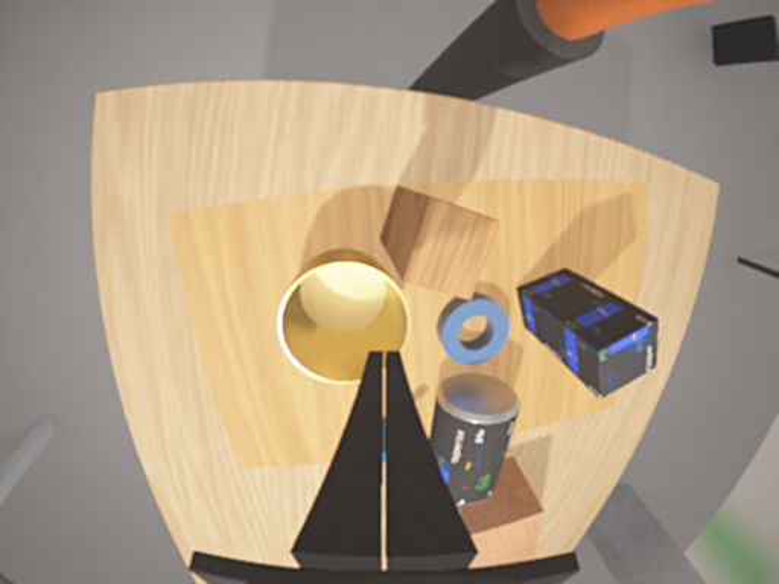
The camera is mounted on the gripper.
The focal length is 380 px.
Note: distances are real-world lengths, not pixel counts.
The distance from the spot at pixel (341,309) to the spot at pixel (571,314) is 17.8 cm.
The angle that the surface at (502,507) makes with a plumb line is 0°.
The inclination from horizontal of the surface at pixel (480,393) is 90°.
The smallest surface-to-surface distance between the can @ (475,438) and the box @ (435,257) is 11.2 cm.
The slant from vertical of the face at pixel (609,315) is 0°.
